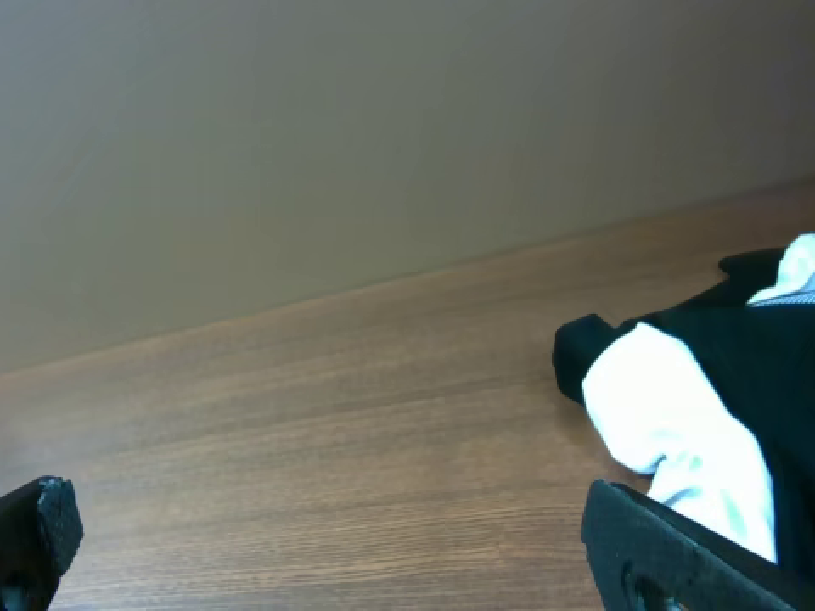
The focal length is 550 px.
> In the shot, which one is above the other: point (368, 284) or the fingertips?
In the shot, point (368, 284) is above the fingertips.
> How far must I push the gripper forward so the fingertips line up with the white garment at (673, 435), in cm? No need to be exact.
That'd be 15 cm.
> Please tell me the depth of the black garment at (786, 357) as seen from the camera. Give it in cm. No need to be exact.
31 cm from the camera.
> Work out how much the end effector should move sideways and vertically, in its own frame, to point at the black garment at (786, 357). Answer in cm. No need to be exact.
Go 26 cm right and 8 cm down.
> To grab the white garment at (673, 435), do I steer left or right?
Easy: right.
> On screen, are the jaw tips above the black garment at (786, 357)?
No.
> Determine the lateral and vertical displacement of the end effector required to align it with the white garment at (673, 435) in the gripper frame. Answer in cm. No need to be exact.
Shift 17 cm right and 10 cm down.
